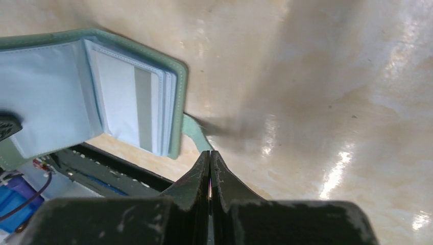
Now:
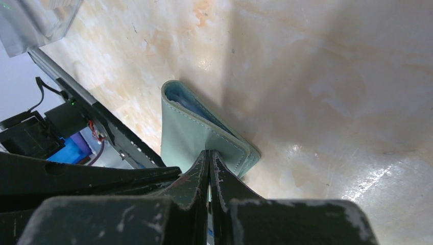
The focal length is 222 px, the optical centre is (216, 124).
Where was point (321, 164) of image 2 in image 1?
[189, 51]
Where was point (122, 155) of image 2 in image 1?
[70, 174]
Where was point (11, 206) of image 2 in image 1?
out of view
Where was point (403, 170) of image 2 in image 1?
[223, 18]
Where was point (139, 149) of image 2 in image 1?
[82, 155]
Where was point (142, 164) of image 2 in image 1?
[90, 173]
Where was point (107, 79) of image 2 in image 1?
hidden
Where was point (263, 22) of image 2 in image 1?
out of view
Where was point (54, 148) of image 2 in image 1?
out of view
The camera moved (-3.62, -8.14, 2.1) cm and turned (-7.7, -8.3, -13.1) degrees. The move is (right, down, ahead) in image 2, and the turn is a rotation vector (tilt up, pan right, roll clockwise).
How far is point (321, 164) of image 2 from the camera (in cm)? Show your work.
Match in image 1: (189, 51)
Lens distortion: small
Corrected for the turn = (189, 51) rotated by (7.7, 8.3, 13.1) degrees = (242, 16)
Shift in y = 16 − 164 = -148 px
Pixels from centre = 16 − 124 = -108 px
Depth = (focal length × move down − pixels from centre × move ahead) ÷ shift = (222 × (-8.14) − (-108) × 2.1) ÷ (-148) = (-1807.08 − (-226.8)) ÷ (-148) = -1580.28 ÷ (-148) = 10.7 cm
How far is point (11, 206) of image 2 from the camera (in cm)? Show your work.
Match in image 1: out of view, so can't triangulate
Depth by eye ≈ 9.2 cm
